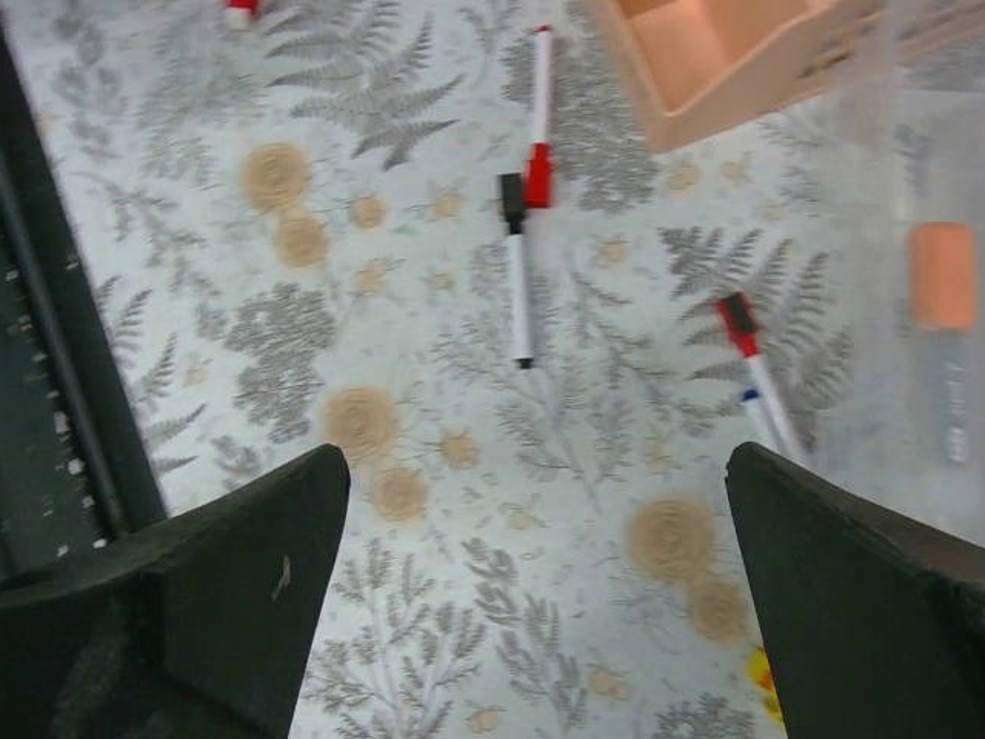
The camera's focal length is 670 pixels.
How far to go forward till I'm level with the black-capped white marker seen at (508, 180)? Give it in centimetres. Round it. Answer in a sentence. -> The gripper's remaining advance to be level with the black-capped white marker is 22 cm.
Looking at this frame, should the TCP go left to align with the black-capped white marker? -> Yes
